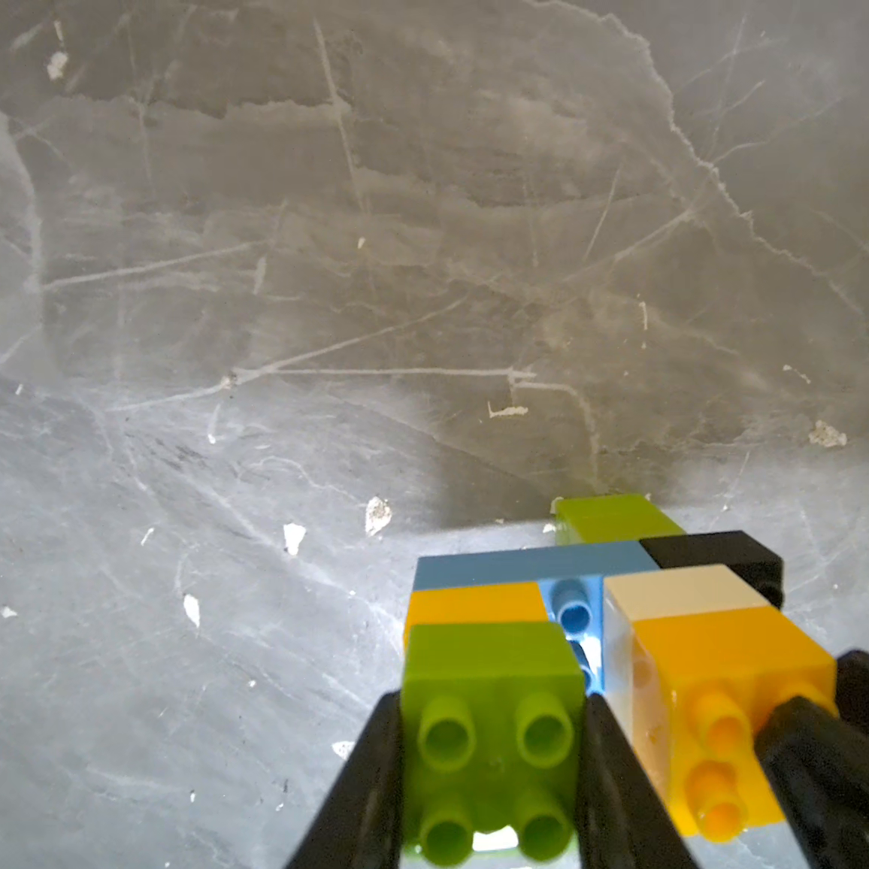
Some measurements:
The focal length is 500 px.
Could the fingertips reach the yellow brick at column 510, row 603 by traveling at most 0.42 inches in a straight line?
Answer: Nope
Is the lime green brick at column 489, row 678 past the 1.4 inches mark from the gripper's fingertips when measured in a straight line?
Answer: Nope
